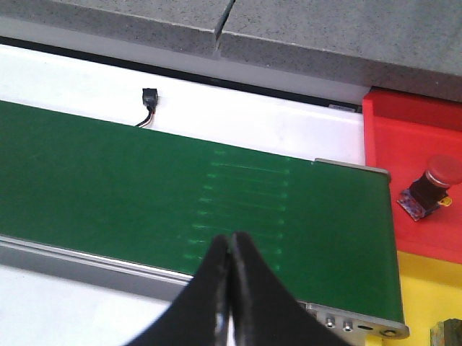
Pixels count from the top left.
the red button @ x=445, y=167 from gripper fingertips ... 33.4 cm.
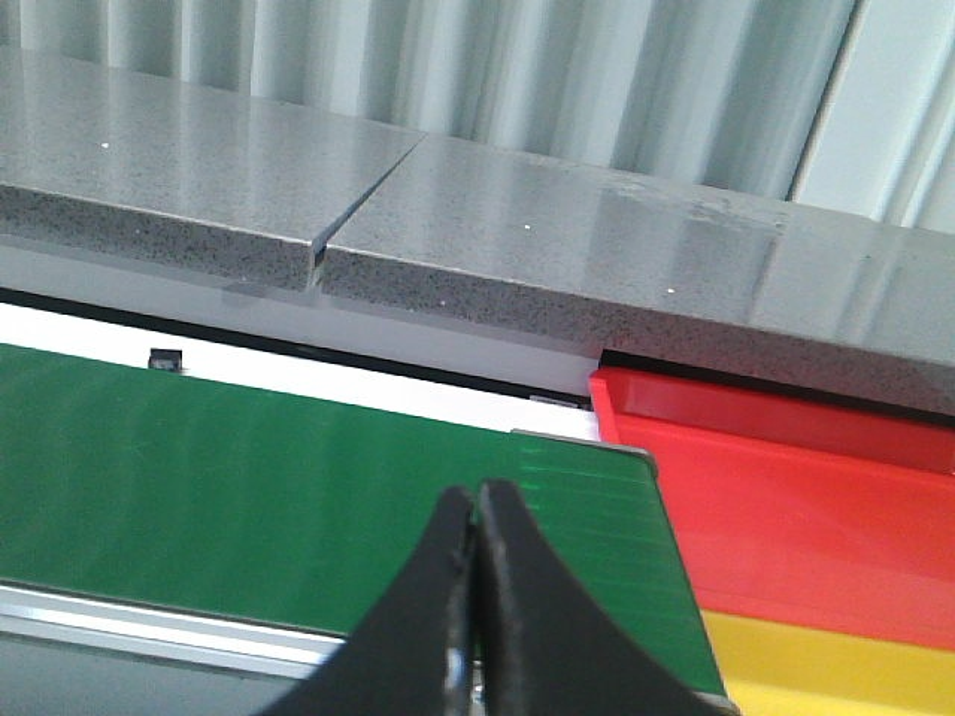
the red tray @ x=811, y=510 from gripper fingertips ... 44.3 cm.
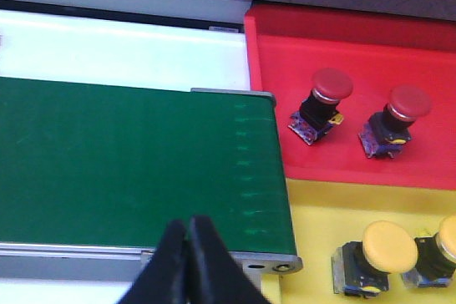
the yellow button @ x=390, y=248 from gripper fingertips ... 22.4 cm.
